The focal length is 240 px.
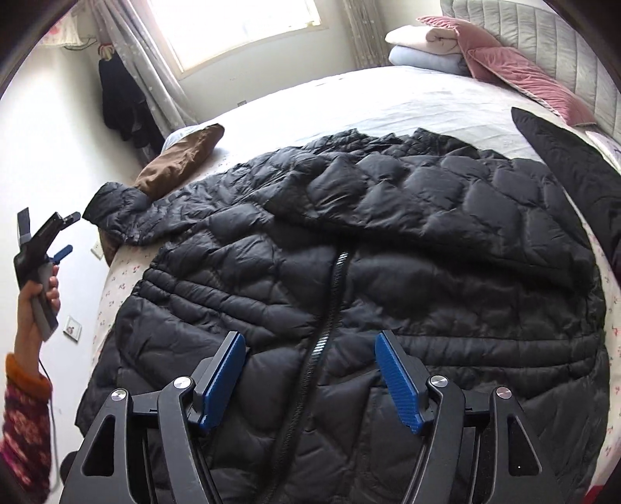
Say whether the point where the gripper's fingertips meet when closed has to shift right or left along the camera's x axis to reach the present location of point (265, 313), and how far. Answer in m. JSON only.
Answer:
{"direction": "left", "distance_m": 0.043}

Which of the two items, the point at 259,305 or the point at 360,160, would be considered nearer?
the point at 259,305

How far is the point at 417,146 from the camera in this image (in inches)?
12.65

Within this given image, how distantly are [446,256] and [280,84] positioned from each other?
2.22 metres

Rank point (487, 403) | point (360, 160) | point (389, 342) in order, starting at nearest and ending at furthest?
1. point (487, 403)
2. point (389, 342)
3. point (360, 160)

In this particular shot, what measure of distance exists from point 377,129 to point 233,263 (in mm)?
413

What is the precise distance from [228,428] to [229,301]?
119 mm

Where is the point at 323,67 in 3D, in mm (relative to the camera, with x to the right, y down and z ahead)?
(95, -1873, 1585)

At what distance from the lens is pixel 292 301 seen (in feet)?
0.70

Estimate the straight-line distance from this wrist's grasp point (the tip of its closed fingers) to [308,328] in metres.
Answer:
0.07

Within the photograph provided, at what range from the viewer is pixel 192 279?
257 millimetres

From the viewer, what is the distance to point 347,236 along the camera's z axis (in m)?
0.23

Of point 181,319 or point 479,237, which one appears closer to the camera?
point 479,237

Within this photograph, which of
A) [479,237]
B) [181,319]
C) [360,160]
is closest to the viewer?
[479,237]

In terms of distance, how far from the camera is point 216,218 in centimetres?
29.9

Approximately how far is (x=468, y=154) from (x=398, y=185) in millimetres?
171

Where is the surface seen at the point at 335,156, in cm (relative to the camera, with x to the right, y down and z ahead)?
(3.0, -14.9, 28.1)

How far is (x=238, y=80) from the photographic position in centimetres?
147.7

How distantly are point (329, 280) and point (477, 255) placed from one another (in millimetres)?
136

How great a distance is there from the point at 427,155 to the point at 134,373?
0.46 m

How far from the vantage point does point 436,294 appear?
0.579ft

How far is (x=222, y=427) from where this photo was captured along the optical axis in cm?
14.8

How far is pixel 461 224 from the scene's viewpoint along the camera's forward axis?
18.2cm

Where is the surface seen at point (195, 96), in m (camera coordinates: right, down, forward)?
(-0.989, -1.484, 1.433)

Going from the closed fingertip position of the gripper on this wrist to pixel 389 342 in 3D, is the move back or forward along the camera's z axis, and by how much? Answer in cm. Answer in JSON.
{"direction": "back", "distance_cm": 2.8}

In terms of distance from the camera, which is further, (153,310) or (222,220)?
(222,220)

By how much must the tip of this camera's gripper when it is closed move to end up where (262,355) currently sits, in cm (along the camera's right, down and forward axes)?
(-4.1, 3.1, 5.3)
